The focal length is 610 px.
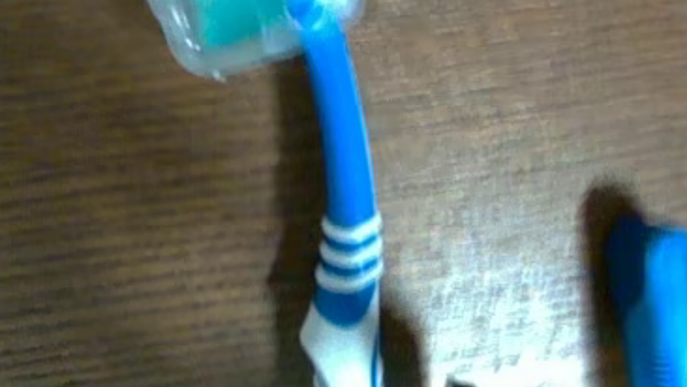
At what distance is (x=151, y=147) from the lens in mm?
86

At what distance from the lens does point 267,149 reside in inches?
3.57

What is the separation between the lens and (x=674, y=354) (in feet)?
0.325

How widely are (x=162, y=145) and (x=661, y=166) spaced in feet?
0.273

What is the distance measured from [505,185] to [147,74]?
59 mm

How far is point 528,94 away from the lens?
99 mm

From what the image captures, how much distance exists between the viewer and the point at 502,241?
0.103 meters

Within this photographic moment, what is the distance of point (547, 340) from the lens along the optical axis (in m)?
0.109

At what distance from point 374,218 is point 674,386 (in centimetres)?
5.7

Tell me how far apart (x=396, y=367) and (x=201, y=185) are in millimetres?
45

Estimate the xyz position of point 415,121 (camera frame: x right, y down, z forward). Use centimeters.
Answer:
(1.1, -1.1, 9.6)

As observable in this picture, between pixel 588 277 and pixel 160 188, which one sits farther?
pixel 588 277

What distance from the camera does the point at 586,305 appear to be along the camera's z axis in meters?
0.110

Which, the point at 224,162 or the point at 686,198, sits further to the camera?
the point at 686,198

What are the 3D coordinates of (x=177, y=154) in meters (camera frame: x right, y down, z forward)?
(-0.024, -0.006, 0.088)

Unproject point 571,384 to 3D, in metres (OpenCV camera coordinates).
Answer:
(0.041, 0.035, 0.112)

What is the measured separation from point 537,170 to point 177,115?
0.191 feet

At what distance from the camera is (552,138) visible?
102mm

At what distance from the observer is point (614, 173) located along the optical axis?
10.6cm

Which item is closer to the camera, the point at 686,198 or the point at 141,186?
the point at 141,186

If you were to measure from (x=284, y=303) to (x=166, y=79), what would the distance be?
0.127ft
